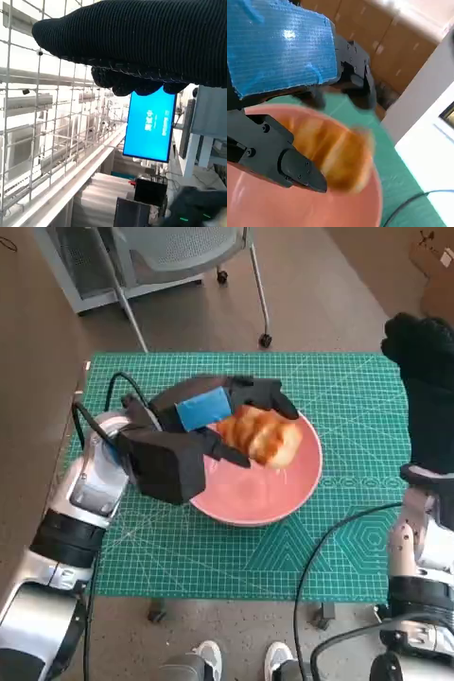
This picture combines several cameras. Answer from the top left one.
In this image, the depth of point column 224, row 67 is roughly 5.4 cm.
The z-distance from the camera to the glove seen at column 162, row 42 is 5.9 cm.
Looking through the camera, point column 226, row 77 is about 5.6 cm away.
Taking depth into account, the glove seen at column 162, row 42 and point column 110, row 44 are 1.7 cm apart.
